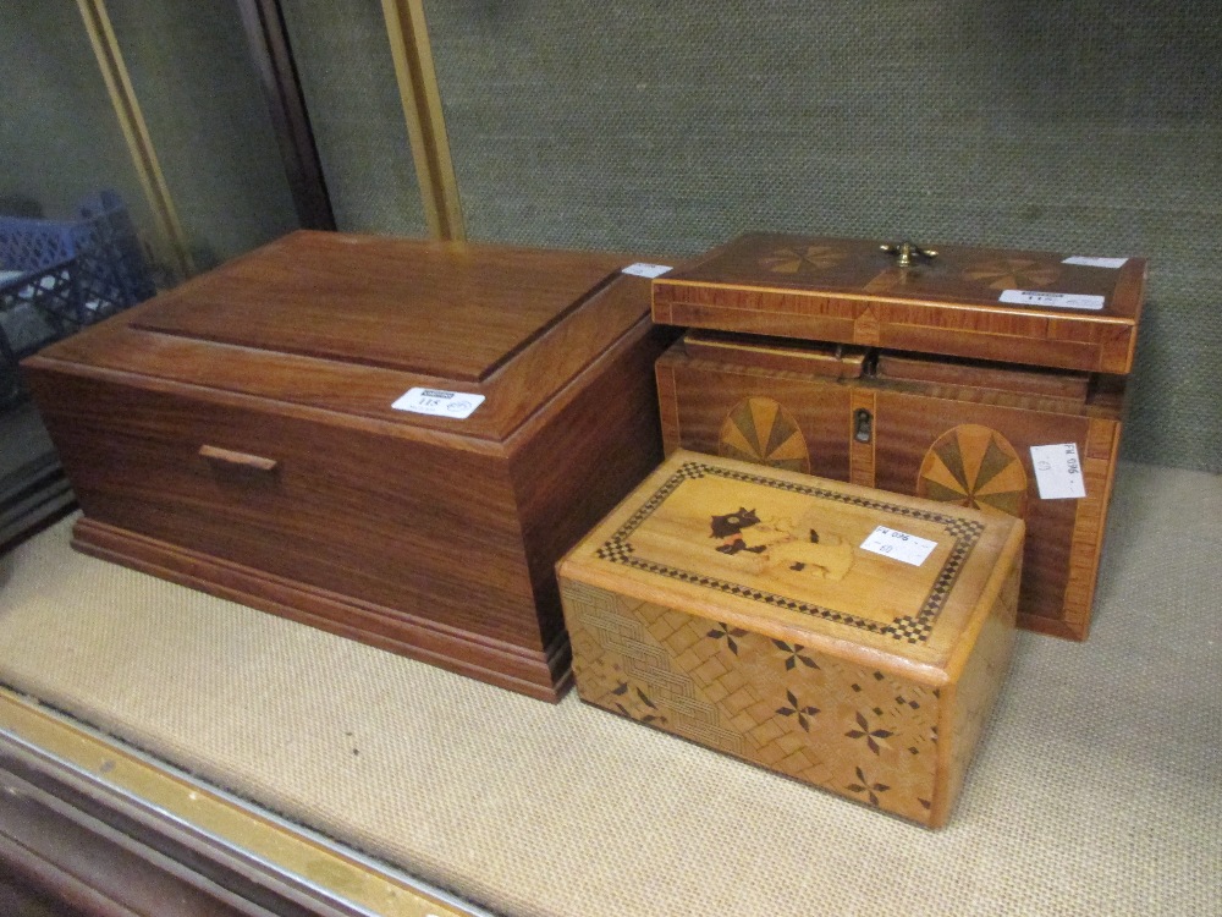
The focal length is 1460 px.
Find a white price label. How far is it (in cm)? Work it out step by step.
Position in the image: (1052, 300)
Opposite edges: (1001, 296), (1102, 303)
Apparent span = sqrt((1102 - 1001)^2 + (303 - 296)^2) = 101 px
Physical span ≈ 4.9 cm
Distance from the camera = focal length * physical span / apparent span = 1460 * 4.9 / 101 = 70.8 cm
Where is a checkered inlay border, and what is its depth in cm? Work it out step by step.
Position in the image: (688, 576)
Opposite edges: (622, 525), (956, 576)
Apparent span = sqrt((956 - 622)^2 + (576 - 525)^2) = 338 px
Physical span ≈ 15.9 cm
Distance from the camera = focal length * physical span / apparent span = 1460 * 15.9 / 338 = 68.7 cm
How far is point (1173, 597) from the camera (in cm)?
78.2
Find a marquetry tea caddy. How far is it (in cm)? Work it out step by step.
Position in the image: (917, 382)
Opposite edges: (656, 305), (1118, 440)
Apparent span = sqrt((1118 - 656)^2 + (440 - 305)^2) = 481 px
Physical span ≈ 24.4 cm
Distance from the camera = focal length * physical span / apparent span = 1460 * 24.4 / 481 = 74.1 cm
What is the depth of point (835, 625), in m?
0.650
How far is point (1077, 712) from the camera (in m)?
0.716
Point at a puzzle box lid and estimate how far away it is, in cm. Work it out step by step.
Position in the image: (801, 575)
Opposite edges: (584, 538), (1013, 586)
Apparent span = sqrt((1013 - 584)^2 + (586 - 538)^2) = 432 px
Physical span ≈ 20.5 cm
Distance from the camera = focal length * physical span / apparent span = 1460 * 20.5 / 432 = 69.3 cm
